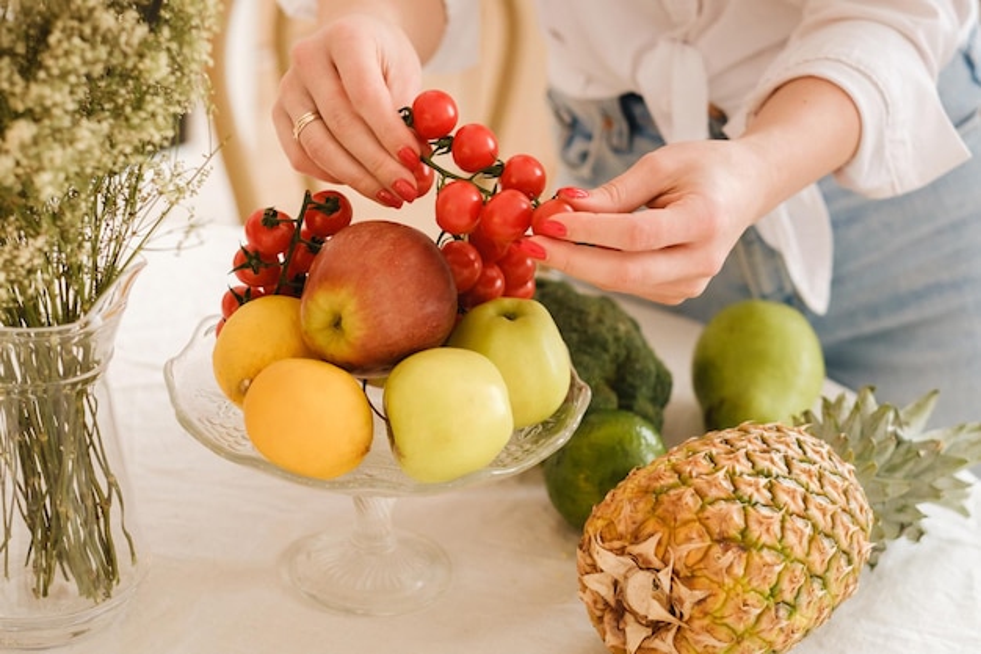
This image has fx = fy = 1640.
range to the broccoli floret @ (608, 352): 111.8 cm
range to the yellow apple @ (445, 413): 87.5 cm
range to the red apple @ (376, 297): 90.4 cm
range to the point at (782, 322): 117.3 cm
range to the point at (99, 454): 90.4 cm
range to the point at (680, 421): 119.1 cm
